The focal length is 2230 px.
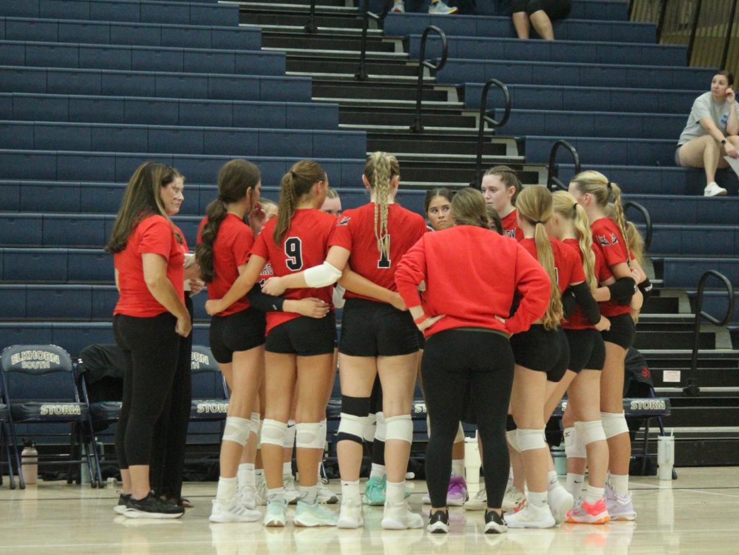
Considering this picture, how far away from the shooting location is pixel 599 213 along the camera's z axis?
10.3m

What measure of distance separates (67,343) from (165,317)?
202 inches

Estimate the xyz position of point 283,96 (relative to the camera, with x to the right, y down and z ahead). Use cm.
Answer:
(-76, -160, 1970)

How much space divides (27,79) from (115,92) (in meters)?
0.73

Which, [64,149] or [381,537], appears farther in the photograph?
[64,149]

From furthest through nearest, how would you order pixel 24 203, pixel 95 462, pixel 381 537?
pixel 24 203 → pixel 95 462 → pixel 381 537

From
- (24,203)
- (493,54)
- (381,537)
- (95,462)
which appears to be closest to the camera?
(381,537)

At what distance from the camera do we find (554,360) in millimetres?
9515

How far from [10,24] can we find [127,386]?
1018cm

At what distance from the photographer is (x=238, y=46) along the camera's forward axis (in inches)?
811

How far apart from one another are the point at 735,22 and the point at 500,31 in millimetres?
2799

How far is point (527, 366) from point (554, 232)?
834 mm

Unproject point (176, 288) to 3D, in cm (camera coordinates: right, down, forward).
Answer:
(-86, 5, 993)

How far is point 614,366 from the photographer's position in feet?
33.8

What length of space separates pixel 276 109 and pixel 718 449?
542cm

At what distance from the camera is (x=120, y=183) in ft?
55.9

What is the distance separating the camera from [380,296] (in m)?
9.41

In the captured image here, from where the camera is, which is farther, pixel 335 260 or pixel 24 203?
pixel 24 203

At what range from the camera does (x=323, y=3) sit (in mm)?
23517

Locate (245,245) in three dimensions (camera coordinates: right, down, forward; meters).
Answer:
(-0.54, -0.14, 9.80)

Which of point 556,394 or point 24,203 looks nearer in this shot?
point 556,394

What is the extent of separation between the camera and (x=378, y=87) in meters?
21.0

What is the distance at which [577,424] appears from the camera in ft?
33.1
